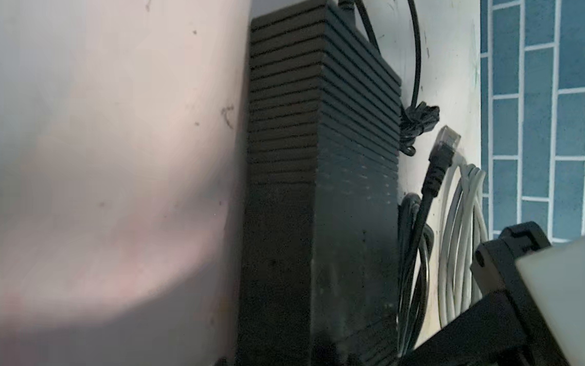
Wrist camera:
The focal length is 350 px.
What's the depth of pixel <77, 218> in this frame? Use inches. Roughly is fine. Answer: Pixel <77, 218> sits about 3 inches away.
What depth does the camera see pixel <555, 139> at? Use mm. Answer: About 525 millimeters.
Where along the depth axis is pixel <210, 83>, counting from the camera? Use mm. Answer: The camera is 99 millimeters from pixel <210, 83>.
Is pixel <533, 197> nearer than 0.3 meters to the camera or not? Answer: No
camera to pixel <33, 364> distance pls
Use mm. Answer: 68 millimeters, roughly.
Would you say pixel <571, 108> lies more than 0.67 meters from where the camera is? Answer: No
